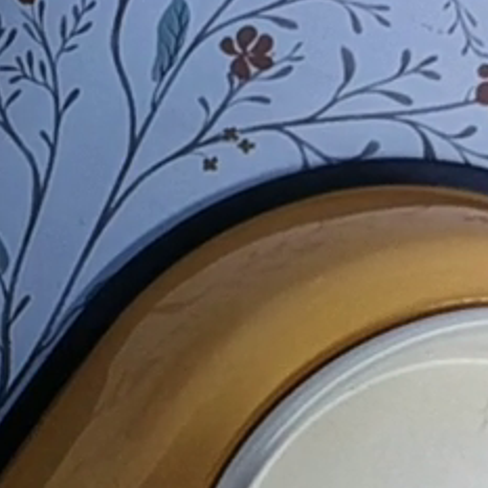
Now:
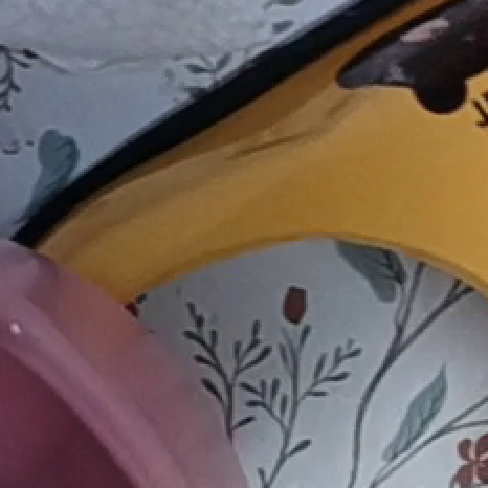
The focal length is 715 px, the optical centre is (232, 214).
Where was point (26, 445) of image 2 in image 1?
out of view
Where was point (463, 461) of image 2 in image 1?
out of view
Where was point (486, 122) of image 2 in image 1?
out of view
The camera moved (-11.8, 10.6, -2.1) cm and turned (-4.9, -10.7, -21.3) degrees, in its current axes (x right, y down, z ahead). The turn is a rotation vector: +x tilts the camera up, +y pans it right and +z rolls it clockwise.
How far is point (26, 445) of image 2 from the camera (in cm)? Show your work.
Match in image 1: out of view, so can't triangulate
Depth by eye ≈ 10.6 cm
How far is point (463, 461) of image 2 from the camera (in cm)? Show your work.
Match in image 1: out of view, so can't triangulate
Depth by eye ≈ 17.8 cm
